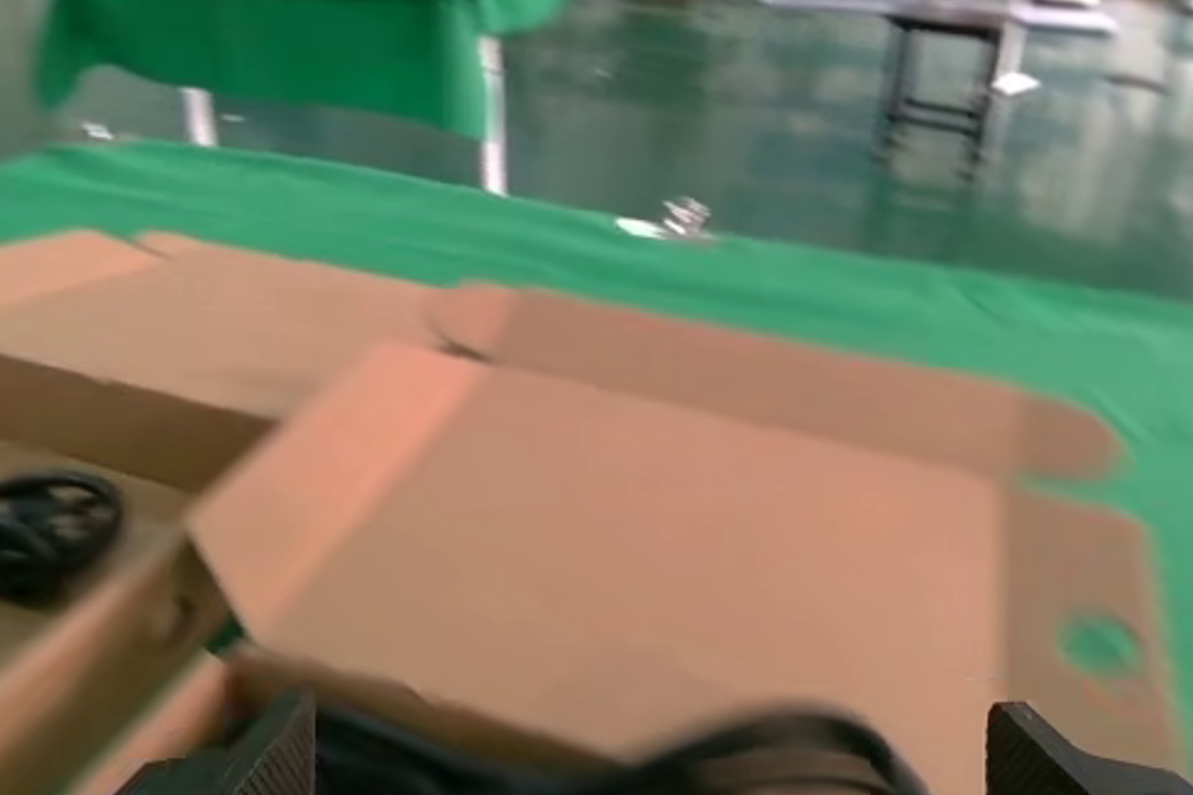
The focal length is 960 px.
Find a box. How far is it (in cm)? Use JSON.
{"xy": [580, 529], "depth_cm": 35.5}
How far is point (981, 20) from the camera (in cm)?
289.2
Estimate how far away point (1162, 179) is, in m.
2.914
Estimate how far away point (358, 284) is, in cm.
62.4
